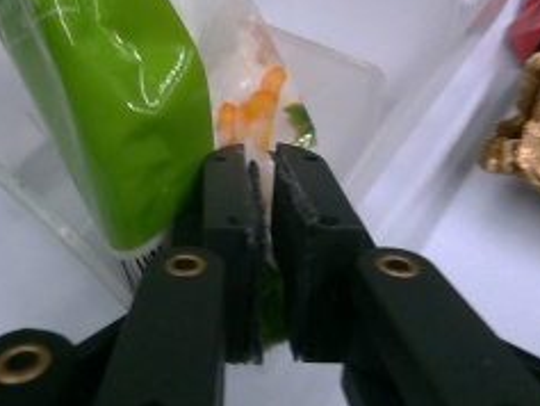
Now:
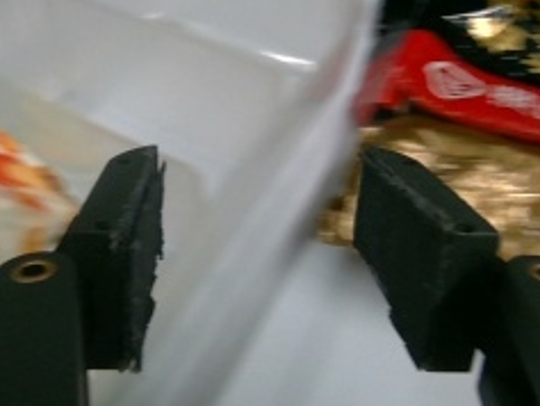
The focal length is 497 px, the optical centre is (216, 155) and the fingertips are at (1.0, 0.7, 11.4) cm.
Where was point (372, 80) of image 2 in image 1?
[535, 8]
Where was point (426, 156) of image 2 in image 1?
out of view
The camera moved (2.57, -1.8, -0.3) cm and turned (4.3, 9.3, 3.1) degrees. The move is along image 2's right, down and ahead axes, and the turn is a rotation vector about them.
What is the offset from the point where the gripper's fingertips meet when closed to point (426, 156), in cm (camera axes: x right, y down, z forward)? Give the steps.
In image 1: out of view, so can't triangulate
Depth by eye ≈ 19.6 cm
Right of the camera = (x - centre x) × depth / focal length = (426 - 216) × 19.6 / 497 = 8.3 cm
Down from the camera = (y - centre y) × depth / focal length = (156 - 155) × 19.6 / 497 = 0.0 cm
Offset = (right, down, depth) - fingertips = (8.3, 0.0, 19.6) - (1.0, 0.7, 11.4) = (7.3, -0.7, 8.2) cm
Is that point where the fingertips would close? no
